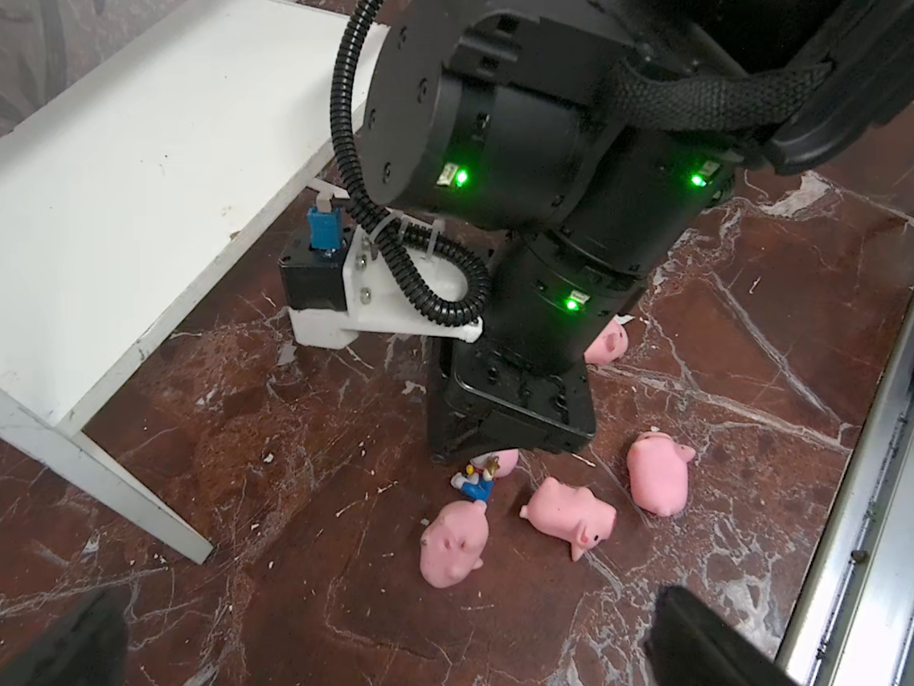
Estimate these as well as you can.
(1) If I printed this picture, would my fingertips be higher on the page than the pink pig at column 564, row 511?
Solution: no
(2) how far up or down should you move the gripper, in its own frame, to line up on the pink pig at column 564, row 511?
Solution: down: 140mm
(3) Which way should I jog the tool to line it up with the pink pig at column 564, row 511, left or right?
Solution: right
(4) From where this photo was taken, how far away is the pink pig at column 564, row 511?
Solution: 300mm
